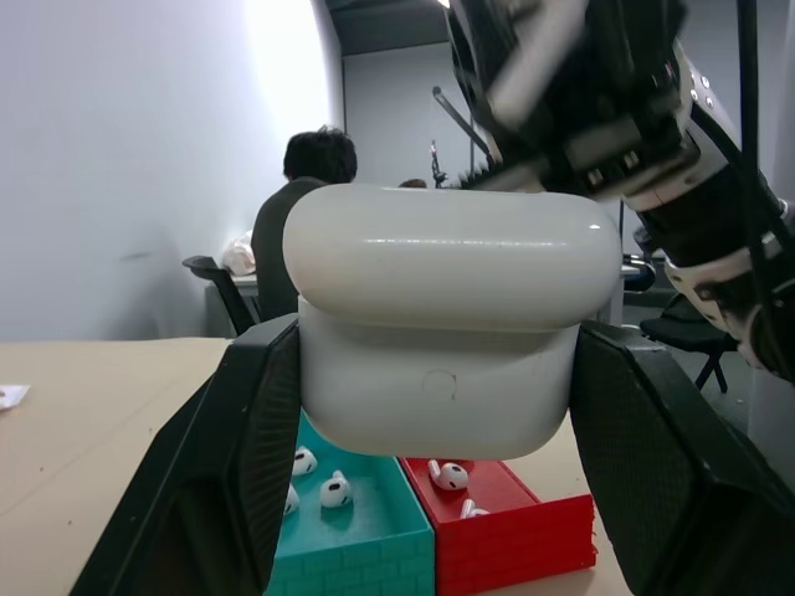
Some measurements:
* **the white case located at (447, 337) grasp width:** 5.0cm
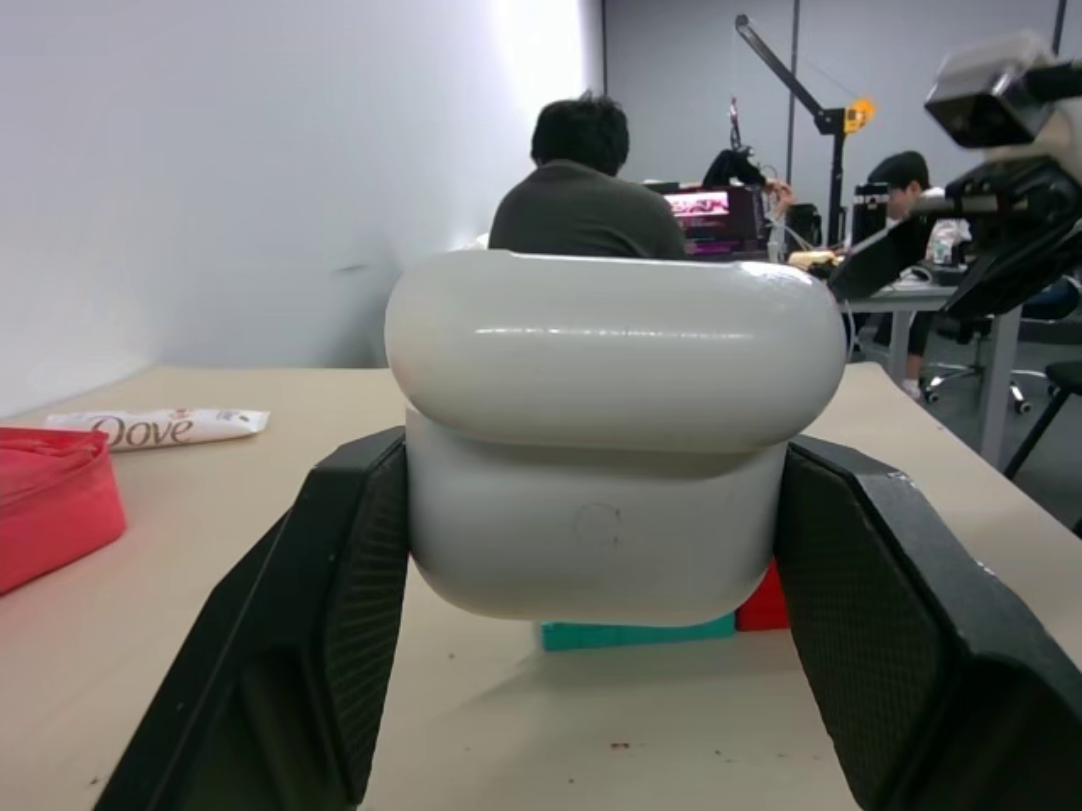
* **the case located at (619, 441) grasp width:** 4.9cm
